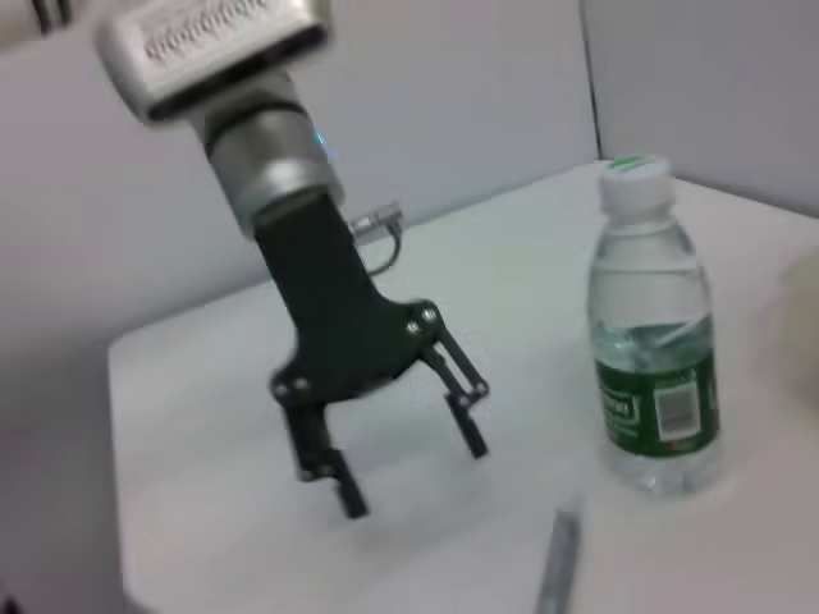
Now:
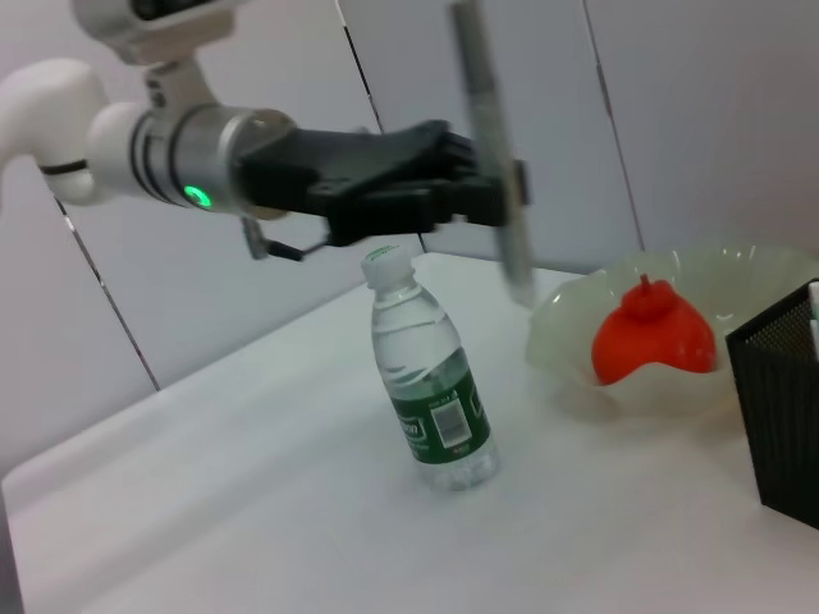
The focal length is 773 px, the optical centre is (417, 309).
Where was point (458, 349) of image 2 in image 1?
[708, 316]
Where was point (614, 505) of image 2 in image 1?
out of view
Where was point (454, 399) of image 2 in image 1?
[690, 382]
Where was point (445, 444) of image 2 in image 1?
[663, 436]
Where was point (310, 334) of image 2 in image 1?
[456, 238]
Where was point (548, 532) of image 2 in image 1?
[802, 590]
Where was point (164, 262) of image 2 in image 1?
hidden
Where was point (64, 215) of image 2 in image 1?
hidden
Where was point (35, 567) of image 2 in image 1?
[131, 464]
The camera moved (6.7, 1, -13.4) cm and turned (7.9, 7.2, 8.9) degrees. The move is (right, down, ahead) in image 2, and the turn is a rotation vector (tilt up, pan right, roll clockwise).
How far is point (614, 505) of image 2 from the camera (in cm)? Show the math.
Match in image 1: out of view, so can't triangulate
Estimated depth ≈ 48.3 cm
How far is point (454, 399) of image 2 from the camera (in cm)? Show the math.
Match in image 1: (690, 382)
Lens distortion: small
Without the rotation = (690, 382) rotated by (-7.9, -7.2, -8.9) degrees = (605, 451)
Disparity in x = 605 - 454 = 151 px
Pixels from centre = 605 - 417 = 188 px
Depth = (focal length · move right - pixels from centre · move ahead) / disparity = (773 · 6.7 - 188 · (-13.4)) / 151 = (5179.1 - (-2519.2)) / 151 = 7698.3 / 151 = 51.0 cm
